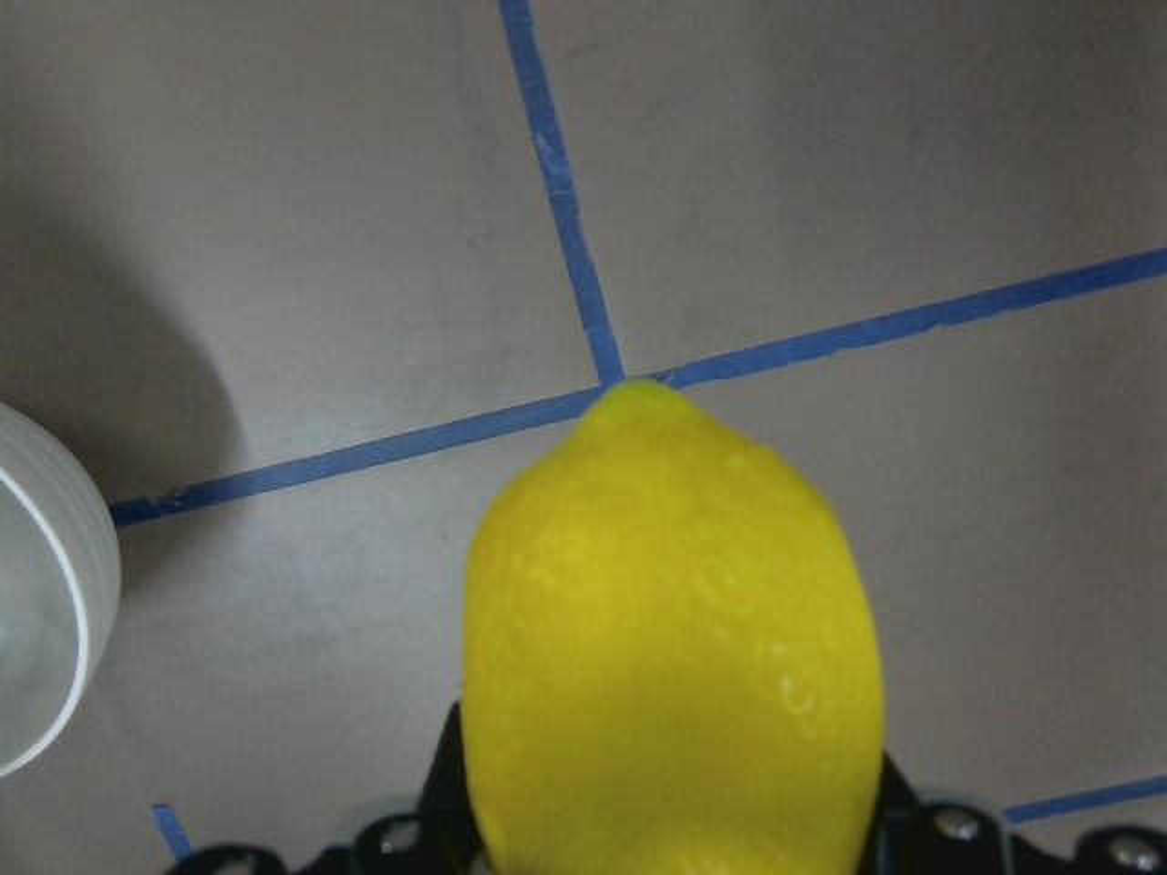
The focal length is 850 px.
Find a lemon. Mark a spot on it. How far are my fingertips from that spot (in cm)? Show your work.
Where the fingertips would meet: at (649, 742), depth ≈ 16.0 cm
Lemon: at (675, 637), depth ≈ 11.2 cm
Forward = object depth - fingertip depth = 11.2 - 16.0 = -4.8 cm
Right of the fingertips ≈ 0.0 cm
Down from the fingertips ≈ -3.1 cm
Total distance = sqrt(forward^2 + right^2 + down^2) = sqrt((-4.8)^2 + 0.0^2 + (-3.1)^2) = 5.7 cm
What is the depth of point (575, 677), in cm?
11.2
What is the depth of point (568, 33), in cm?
28.4
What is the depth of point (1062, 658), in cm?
36.1
